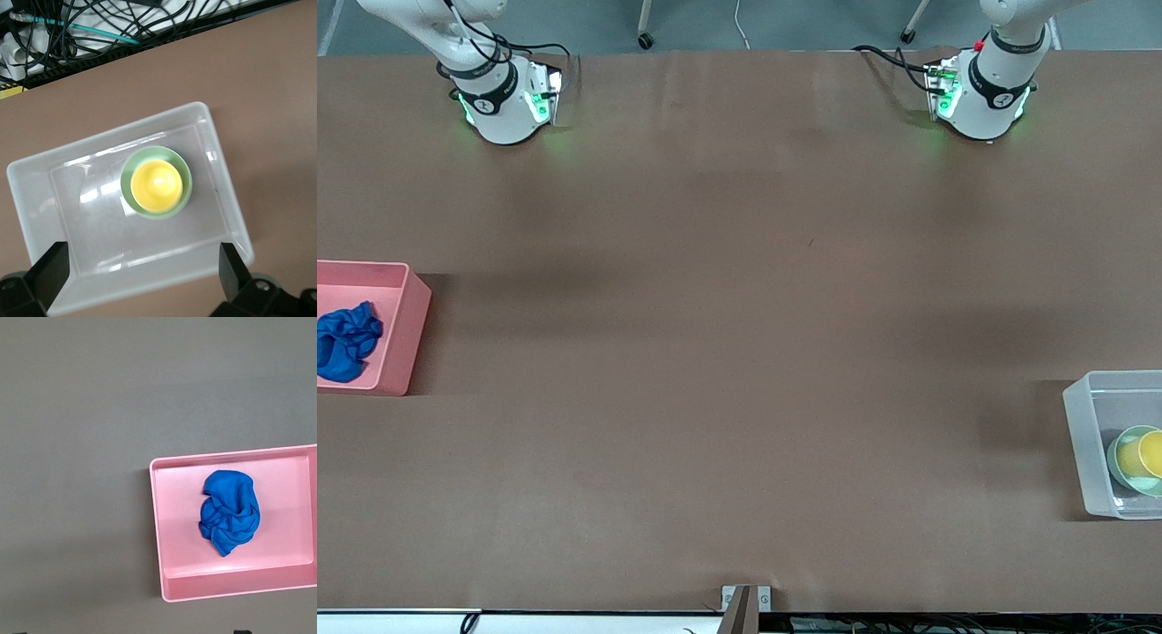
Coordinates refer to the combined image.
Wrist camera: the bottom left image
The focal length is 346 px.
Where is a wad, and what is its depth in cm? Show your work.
Position in the image: (228, 514)
Edges: (227, 555), (233, 470)
Span in the image = sqrt((233 - 227)**2 + (555 - 470)**2) = 85 px
Actual span ~ 15.8 cm
Depth = focal length * actual span / span in the image = 346 * 15.8 / 85 = 64.3 cm
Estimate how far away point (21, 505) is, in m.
0.65
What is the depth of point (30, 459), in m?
0.64
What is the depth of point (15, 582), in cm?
66.5
